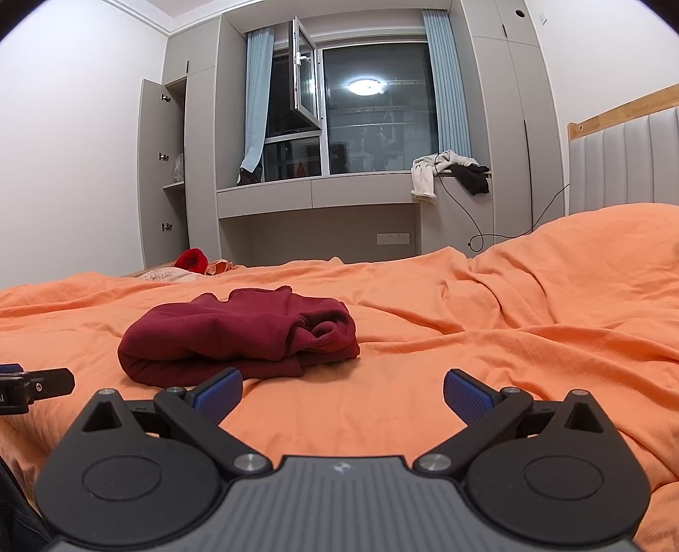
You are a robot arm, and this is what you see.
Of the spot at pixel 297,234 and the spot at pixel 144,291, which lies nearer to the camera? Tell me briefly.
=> The spot at pixel 144,291, I think.
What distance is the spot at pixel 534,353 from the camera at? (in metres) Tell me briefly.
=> About 0.28 m from the camera.
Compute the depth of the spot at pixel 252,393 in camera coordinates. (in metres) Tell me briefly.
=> I'd estimate 0.26 m.
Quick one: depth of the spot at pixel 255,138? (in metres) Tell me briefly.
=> Somewhere near 2.19 m.
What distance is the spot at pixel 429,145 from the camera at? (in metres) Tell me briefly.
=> Approximately 2.48 m.
